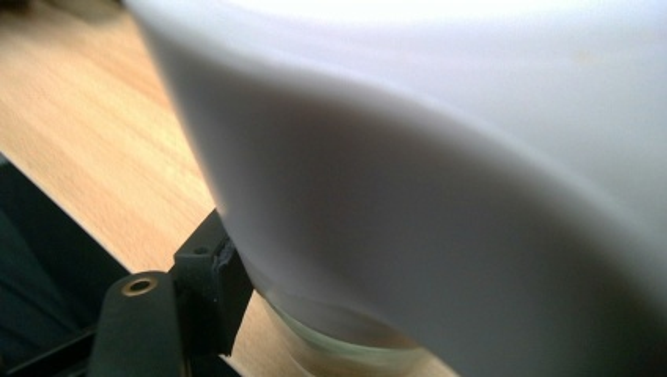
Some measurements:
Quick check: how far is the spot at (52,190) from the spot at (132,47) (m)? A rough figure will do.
It's about 0.14 metres.
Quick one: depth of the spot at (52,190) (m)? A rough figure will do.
I'd say 0.19 metres.
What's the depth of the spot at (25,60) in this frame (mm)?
259 millimetres from the camera.
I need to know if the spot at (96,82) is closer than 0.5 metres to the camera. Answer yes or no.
yes
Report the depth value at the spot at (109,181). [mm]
The depth is 193 millimetres.
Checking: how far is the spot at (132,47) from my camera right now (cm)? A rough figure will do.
27 centimetres.
